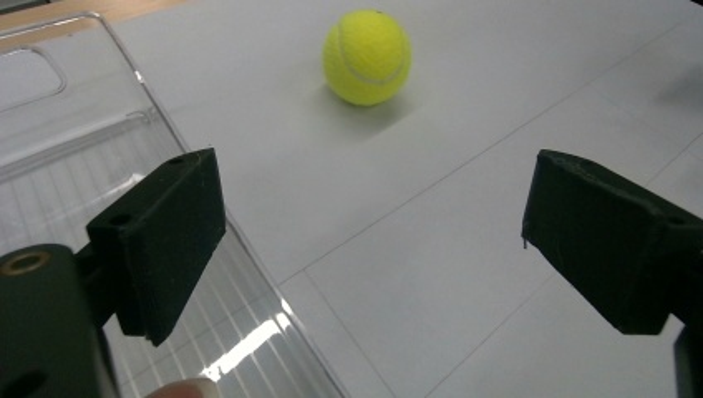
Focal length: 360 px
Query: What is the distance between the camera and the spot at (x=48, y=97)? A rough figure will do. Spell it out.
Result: Eleven inches.
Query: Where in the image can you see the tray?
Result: (x=57, y=156)
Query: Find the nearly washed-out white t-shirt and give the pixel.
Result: Not in frame.
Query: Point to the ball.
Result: (x=368, y=55)
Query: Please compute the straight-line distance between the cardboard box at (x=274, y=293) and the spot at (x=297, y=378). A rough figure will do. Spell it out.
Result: Not in this picture.
